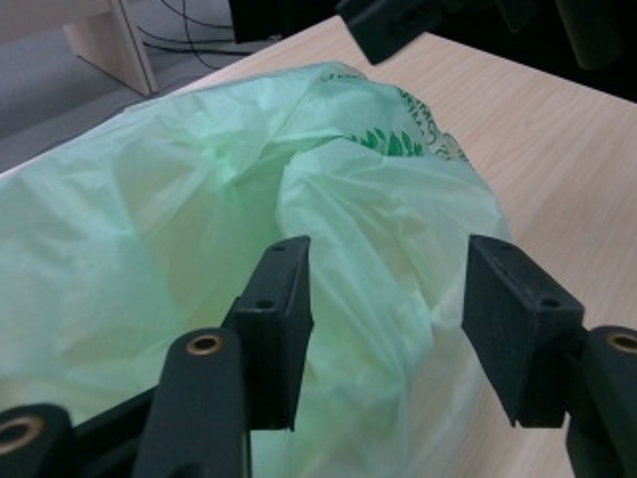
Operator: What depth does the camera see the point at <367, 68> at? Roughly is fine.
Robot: The camera is 0.54 m from the point at <367, 68>.
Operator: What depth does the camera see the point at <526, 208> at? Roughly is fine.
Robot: The camera is 0.37 m from the point at <526, 208>.
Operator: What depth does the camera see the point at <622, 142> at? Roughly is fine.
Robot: The camera is 0.43 m from the point at <622, 142>.
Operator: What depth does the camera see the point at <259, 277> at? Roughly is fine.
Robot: The camera is 0.09 m from the point at <259, 277>.
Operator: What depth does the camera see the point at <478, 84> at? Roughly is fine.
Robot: The camera is 0.52 m from the point at <478, 84>.
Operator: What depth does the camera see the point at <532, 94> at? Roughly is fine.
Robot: The camera is 0.50 m from the point at <532, 94>.
